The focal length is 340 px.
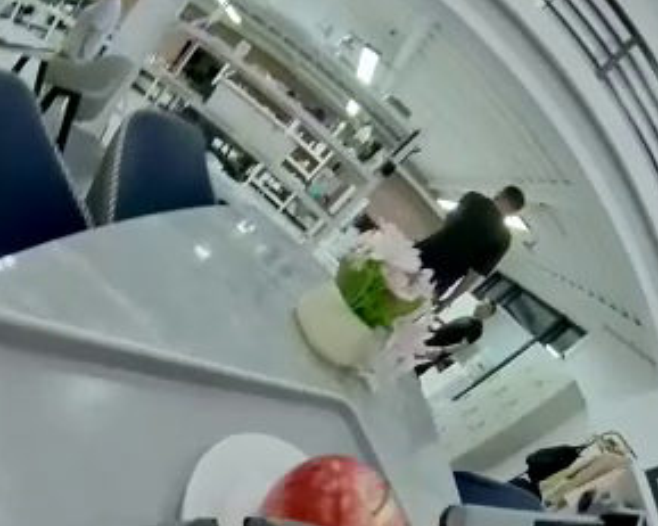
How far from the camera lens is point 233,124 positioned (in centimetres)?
242.5

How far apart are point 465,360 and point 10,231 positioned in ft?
17.623

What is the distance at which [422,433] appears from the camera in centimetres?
61.5

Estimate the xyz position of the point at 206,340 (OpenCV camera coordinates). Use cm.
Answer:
(-11.3, 7.0, 30.2)

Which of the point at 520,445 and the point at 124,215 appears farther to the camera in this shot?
the point at 520,445

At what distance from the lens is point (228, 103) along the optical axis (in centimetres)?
239.1

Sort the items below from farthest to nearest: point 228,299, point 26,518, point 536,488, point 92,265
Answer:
point 536,488, point 228,299, point 92,265, point 26,518

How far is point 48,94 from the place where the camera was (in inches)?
37.65

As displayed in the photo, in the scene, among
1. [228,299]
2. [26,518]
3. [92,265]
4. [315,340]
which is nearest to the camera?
[26,518]

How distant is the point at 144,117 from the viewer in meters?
0.495

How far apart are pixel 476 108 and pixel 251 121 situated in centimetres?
234.2

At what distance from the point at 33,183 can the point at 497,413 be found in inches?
174.05

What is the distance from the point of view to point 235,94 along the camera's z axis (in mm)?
2378

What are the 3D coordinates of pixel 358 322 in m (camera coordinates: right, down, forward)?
(0.042, 0.080, 0.485)

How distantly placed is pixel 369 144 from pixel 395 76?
82.06 inches

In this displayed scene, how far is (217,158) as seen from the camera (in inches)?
180.75

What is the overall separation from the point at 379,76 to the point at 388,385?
14.553 feet

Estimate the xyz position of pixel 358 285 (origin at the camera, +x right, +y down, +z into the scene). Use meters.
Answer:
(0.042, 0.031, 0.498)

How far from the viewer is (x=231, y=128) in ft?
7.975

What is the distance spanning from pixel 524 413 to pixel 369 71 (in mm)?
4094

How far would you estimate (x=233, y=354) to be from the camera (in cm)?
32.2

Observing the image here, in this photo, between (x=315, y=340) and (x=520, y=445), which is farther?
(x=520, y=445)

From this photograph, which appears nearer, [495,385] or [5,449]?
[5,449]
